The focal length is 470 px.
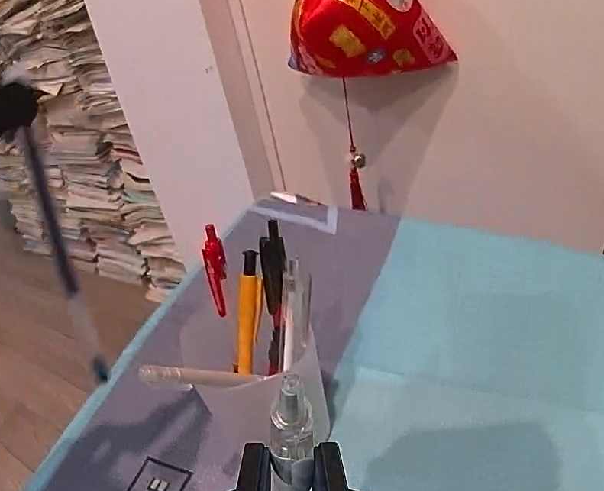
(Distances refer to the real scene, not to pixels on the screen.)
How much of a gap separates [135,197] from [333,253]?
77.4cm

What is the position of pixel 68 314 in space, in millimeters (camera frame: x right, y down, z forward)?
(-701, 186, 1280)

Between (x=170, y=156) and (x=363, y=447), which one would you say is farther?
(x=170, y=156)

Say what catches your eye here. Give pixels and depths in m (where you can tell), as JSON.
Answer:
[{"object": "paper stacks", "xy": [58, 120], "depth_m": 1.048}, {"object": "red pouch", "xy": [367, 17], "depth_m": 0.441}, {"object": "clear pen", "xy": [292, 471]}, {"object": "pen cup", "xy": [264, 372]}, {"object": "tabletop", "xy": [486, 349], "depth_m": 0.326}]

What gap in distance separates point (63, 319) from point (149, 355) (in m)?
1.069

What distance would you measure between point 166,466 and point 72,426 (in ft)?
0.328

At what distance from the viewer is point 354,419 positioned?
0.980 feet

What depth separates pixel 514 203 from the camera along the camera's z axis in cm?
62.3

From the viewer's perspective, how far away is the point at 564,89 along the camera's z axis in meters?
0.491

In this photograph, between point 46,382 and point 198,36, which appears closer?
point 198,36

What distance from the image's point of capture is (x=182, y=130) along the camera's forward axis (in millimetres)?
746

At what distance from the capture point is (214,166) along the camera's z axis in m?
0.766

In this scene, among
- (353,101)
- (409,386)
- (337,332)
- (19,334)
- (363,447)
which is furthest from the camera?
(19,334)

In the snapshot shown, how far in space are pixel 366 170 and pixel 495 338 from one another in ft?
1.402

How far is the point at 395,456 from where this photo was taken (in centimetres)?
27.2

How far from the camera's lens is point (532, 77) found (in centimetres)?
50.4

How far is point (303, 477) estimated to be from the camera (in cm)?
11.3

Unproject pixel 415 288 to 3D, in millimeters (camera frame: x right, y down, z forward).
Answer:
(95, 34, 389)
